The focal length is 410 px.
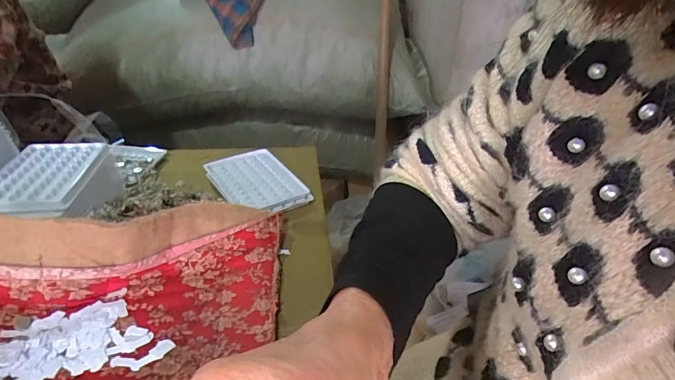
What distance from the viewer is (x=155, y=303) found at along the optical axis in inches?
14.03

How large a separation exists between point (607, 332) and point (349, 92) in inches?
46.93

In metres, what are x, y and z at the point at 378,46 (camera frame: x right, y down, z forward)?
(0.133, -0.469, 1.330)

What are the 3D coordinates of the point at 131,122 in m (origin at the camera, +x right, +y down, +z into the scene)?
(-0.621, -0.204, 1.221)

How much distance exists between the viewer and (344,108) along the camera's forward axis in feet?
4.206

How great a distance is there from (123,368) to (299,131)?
1.202 meters

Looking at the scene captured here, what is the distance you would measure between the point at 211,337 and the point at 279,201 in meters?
0.197

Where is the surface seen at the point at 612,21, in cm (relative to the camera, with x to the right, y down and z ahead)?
(13.3, -8.2, 19.7)

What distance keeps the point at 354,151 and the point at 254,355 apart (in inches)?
54.54

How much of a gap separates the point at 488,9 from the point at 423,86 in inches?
11.22

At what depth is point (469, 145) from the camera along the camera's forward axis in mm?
299

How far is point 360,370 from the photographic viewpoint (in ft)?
0.580

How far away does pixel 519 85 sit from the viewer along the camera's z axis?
0.843 feet

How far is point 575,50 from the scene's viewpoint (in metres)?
0.212

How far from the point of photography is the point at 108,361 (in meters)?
0.310

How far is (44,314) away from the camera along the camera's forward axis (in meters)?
0.339

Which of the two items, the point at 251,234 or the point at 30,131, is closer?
the point at 251,234

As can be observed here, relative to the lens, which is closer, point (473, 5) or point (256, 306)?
point (256, 306)

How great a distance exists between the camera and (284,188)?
520 mm

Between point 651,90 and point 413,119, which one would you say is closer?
point 651,90

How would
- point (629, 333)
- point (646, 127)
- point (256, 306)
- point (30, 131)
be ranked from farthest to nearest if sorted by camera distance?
1. point (30, 131)
2. point (256, 306)
3. point (646, 127)
4. point (629, 333)

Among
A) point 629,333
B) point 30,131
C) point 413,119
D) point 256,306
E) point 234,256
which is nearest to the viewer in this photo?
point 629,333

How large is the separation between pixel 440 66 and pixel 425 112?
191 millimetres
